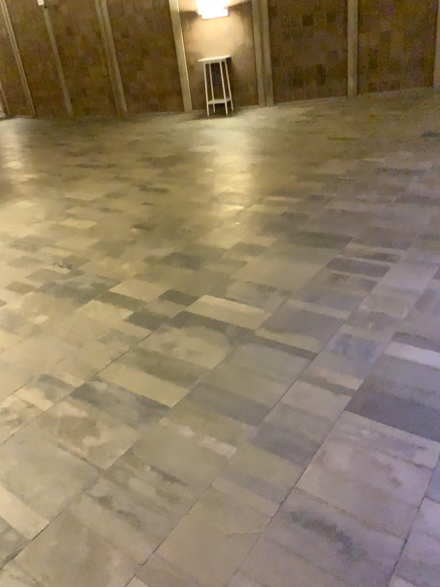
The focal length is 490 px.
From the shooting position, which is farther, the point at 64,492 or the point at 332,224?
the point at 332,224

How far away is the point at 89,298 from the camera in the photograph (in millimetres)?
3695

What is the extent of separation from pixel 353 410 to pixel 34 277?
297 cm

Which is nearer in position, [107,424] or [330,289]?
[107,424]

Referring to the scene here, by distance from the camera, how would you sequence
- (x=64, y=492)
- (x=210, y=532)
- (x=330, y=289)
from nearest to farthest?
(x=210, y=532) < (x=64, y=492) < (x=330, y=289)

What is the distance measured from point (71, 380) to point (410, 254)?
2.59 metres

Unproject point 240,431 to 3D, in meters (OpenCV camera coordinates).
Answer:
(0.10, 0.68, 2.29)

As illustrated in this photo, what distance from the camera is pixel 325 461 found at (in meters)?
2.07

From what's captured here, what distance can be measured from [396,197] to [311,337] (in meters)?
2.55

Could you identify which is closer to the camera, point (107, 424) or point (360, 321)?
point (107, 424)

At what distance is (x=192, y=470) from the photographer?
2.11 m

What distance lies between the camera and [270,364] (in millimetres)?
2711

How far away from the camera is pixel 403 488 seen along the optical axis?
75.0 inches

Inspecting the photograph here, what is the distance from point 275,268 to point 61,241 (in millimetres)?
2311

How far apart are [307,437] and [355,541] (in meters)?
0.52

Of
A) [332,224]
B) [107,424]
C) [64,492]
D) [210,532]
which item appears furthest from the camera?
[332,224]

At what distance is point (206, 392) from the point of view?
256 centimetres

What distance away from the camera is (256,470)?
6.81ft

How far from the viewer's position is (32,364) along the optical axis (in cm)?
298

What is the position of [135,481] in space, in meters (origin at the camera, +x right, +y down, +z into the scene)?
(-0.36, 0.83, 2.09)

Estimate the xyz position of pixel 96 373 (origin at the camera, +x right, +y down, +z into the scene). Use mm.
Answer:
(-710, 501, 2818)

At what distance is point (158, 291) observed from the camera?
367cm

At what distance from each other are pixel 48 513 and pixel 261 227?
3175 mm
